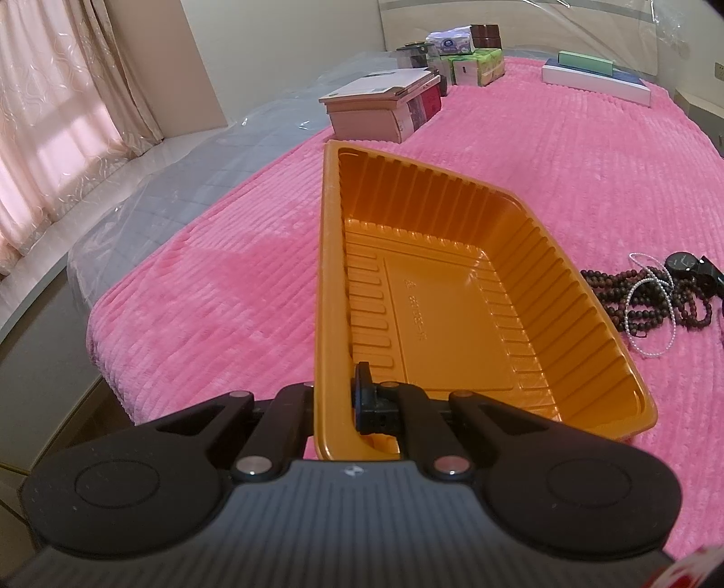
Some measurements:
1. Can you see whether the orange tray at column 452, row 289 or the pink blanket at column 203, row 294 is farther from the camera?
That's the pink blanket.
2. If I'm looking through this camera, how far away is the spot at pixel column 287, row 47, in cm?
I'd say 115.8 centimeters.
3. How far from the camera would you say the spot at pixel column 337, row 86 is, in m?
I'd estimate 1.060 meters.
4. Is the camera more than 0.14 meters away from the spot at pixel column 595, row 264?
Yes.
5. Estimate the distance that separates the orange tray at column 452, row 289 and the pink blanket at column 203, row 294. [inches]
About 11.1 inches apart.
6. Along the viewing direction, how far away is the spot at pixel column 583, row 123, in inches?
Approximately 20.3 inches.
